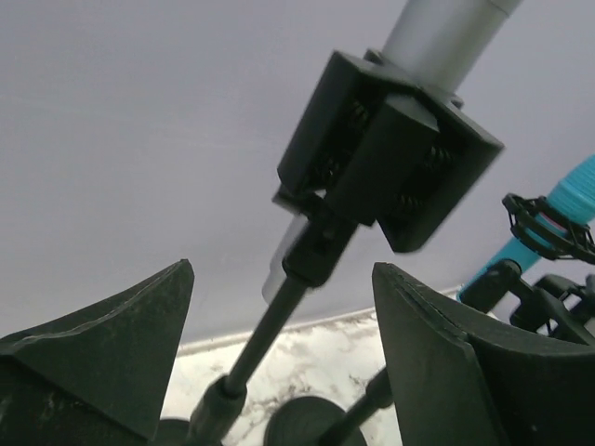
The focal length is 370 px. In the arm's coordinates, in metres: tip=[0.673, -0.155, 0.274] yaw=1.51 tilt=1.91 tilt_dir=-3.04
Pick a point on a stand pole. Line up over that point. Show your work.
Stand pole: pixel (270, 327)
Where the gripper would land: (284, 273)
Offset right in the image ≈ 0.008 m (measured in the arm's xy plane; from this camera angle, the point appears left of the landing spot)
Offset up in the image ≈ 0.006 m (measured in the arm's xy plane; from this camera angle, the point appears below the landing spot)
Image right, in the arm's axes = (cos(yaw), sin(yaw)) = (cos(1.51), sin(1.51)) = (0.061, 0.998)
Image up, in the arm's axes = (-sin(yaw), cos(yaw)) = (-0.998, 0.061)
Move = offset right × image right + offset up × image up = 0.008 × (0.061, 0.998) + 0.006 × (-0.998, 0.061) = (-0.006, 0.008) m
Goal = tip + move = (0.673, -0.155) + (-0.006, 0.008) = (0.667, -0.147) m
Distance to move = √((-0.006)² + 0.008²) = 0.010 m
Lined up before the move (within 0.02 m)? 0.010 < 0.02, so yes
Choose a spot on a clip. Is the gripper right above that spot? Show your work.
Clip: pixel (387, 158)
Where the gripper would land: (284, 273)
Offset right in the image ≈ 0.003 m
Offset up in the image ≈ -0.027 m (measured in the arm's xy plane; from this camera angle, the point appears above the landing spot)
Image right, in the arm's axes = (cos(yaw), sin(yaw)) = (cos(1.51), sin(1.51)) = (0.061, 0.998)
Image up, in the arm's axes = (-sin(yaw), cos(yaw)) = (-0.998, 0.061)
Move = offset right × image right + offset up × image up = 0.003 × (0.061, 0.998) + (-0.027) × (-0.998, 0.061) = (0.027, 0.001) m
Goal = tip + move = (0.673, -0.155) + (0.027, 0.001) = (0.700, -0.154) m
Distance to move = √(0.027² + 0.001²) = 0.027 m
Lined up (within 0.02 m)? 0.027 ≥ 0.02, so no
